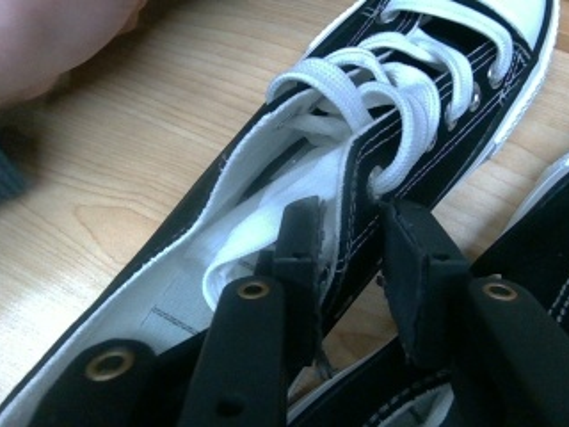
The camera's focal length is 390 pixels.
<question>What distance is pixel (550, 114) from the camera at?</question>
<answer>It's 0.18m away.</answer>
<question>Can you tell how far pixel (246, 50) is from the camera?</question>
<answer>Somewhere near 0.20m.</answer>
<question>From where the camera is, is pixel (22, 84) the more distant one compared to pixel (221, 45)?</question>
<answer>nope</answer>
